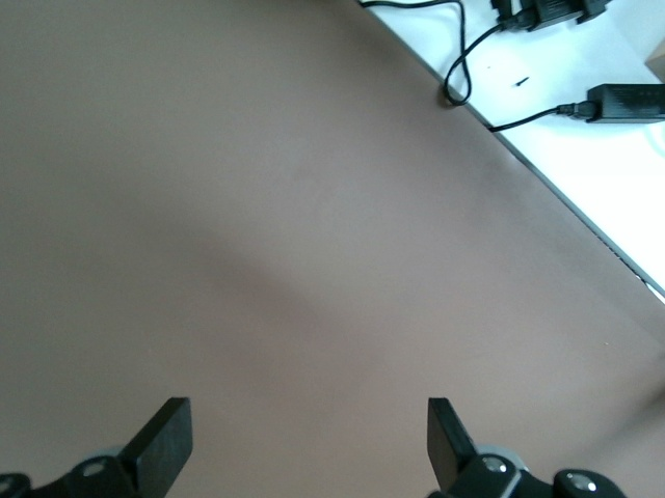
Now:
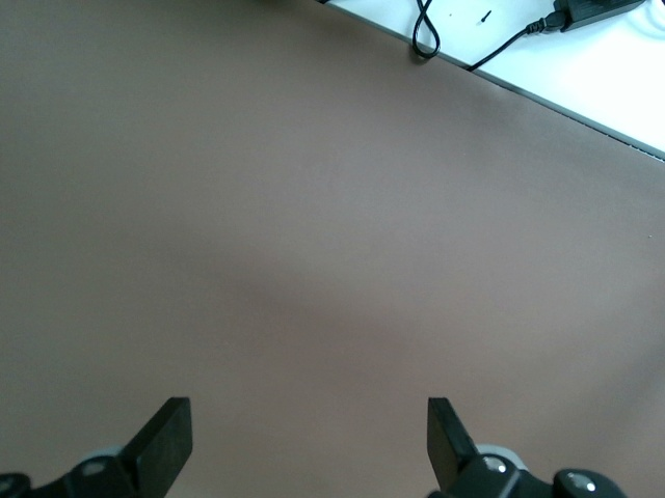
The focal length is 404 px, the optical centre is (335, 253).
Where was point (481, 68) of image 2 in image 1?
[502, 133]
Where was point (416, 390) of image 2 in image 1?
[346, 444]
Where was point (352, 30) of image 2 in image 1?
[386, 48]
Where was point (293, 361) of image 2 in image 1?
[223, 386]
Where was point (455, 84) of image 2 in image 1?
[474, 141]
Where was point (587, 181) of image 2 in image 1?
[568, 275]
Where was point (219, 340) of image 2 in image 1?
[144, 345]
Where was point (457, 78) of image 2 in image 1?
[477, 134]
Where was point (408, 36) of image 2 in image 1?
[442, 76]
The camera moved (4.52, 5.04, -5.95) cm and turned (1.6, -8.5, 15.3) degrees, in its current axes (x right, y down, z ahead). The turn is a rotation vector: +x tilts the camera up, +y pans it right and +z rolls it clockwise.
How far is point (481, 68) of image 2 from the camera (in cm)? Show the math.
Match in image 1: (502, 133)
Lens distortion: small
Corrected for the turn = (502, 133) rotated by (-1.6, 8.5, -15.3) degrees = (535, 87)
Shift in x = 535 − 481 = 54 px
Pixels from centre = 535 − 335 = 200 px
Depth = (focal length × move right − pixels from centre × move ahead) / shift = (404 × 4.52 − 200 × (-5.95)) / 54 = (1826.08 − (-1190)) / 54 = 3016.08 / 54 = 55.9 cm
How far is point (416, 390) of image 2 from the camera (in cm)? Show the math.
Match in image 1: (346, 444)
Lens distortion: small
Corrected for the turn = (346, 444) rotated by (-1.6, 8.5, -15.3) degrees = (461, 445)
Shift in y = 445 − 390 = 55 px
Pixels from centre = 445 − 253 = 192 px
Depth = (focal length × move down − pixels from centre × move ahead) / shift = (404 × 5.04 − 192 × (-5.95)) / 55 = (2036.16 − (-1142.4)) / 55 = 3178.56 / 55 = 57.8 cm
